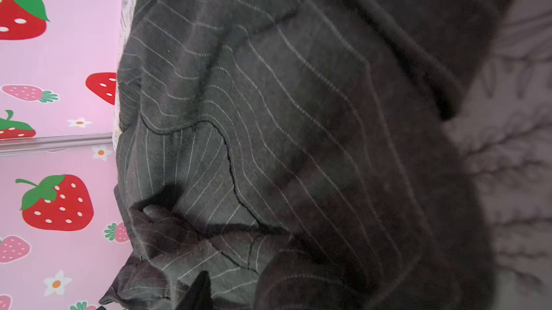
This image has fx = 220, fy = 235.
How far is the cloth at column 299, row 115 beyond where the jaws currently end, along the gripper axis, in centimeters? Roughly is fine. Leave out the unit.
1
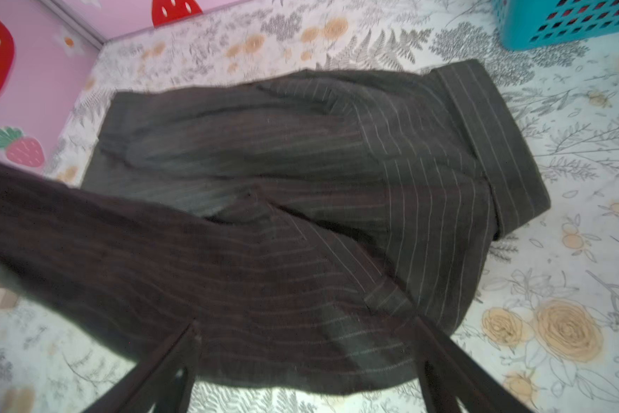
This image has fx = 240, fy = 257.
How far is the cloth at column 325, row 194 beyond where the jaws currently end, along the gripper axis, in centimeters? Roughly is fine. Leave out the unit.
17
